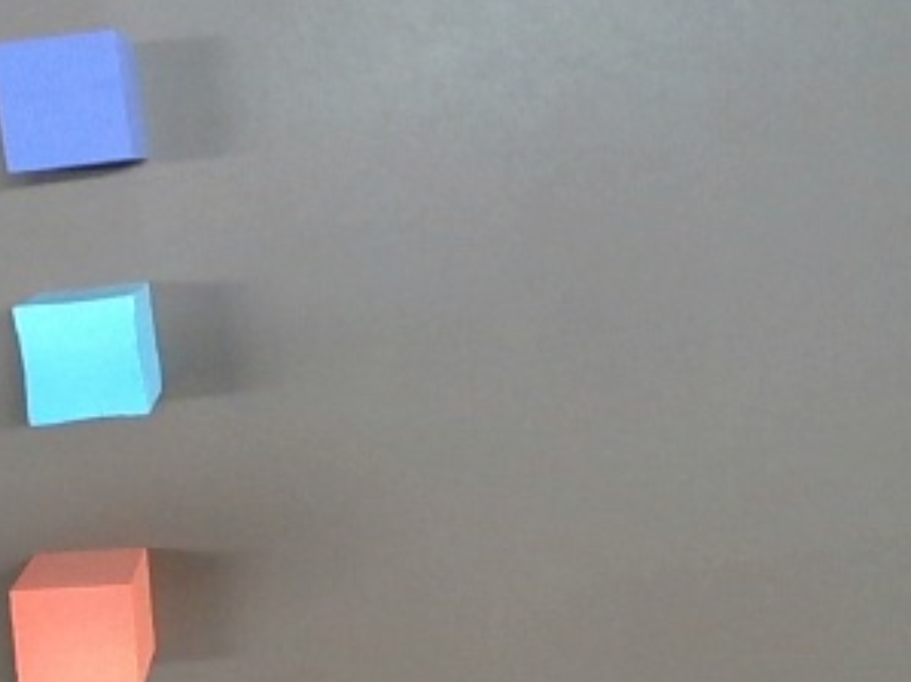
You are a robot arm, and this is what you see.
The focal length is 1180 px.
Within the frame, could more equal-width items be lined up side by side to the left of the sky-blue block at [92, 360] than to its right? no
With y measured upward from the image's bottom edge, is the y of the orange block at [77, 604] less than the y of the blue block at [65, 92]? yes
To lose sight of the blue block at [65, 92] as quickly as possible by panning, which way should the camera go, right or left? right
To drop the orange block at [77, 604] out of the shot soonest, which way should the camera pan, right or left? right
